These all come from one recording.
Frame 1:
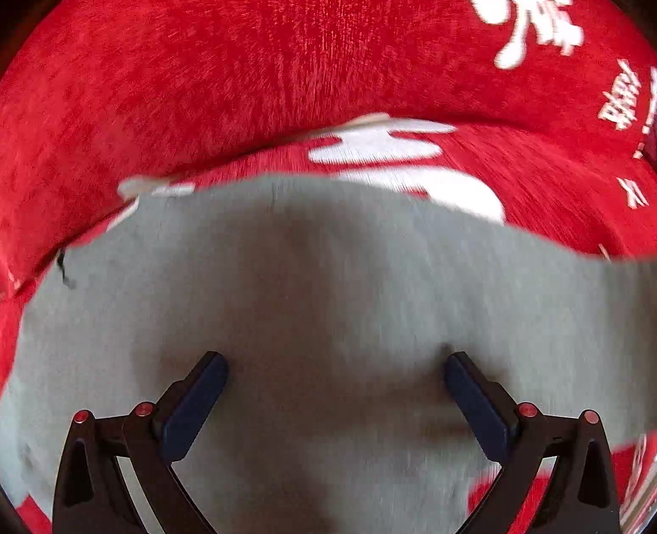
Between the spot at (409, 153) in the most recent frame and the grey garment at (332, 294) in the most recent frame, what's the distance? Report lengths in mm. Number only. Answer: 117
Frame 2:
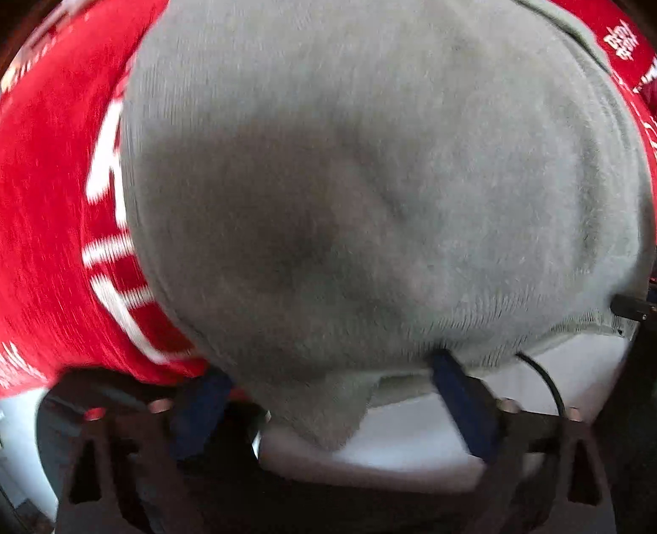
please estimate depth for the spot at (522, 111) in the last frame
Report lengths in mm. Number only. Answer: 74
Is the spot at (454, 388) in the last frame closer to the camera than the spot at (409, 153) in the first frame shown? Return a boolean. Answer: True
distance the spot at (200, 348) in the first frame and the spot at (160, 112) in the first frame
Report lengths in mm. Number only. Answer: 125
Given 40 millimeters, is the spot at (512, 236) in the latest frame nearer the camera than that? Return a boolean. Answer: False
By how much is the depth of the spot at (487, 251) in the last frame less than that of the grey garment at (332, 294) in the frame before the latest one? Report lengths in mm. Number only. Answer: 32
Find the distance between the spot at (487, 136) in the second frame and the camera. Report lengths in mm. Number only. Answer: 74
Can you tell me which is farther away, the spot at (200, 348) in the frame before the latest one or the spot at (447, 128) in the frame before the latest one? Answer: spot at (447, 128) in the frame before the latest one
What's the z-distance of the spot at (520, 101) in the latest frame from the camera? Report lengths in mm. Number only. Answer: 73
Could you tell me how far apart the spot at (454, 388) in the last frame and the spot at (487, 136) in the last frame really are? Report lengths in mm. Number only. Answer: 92
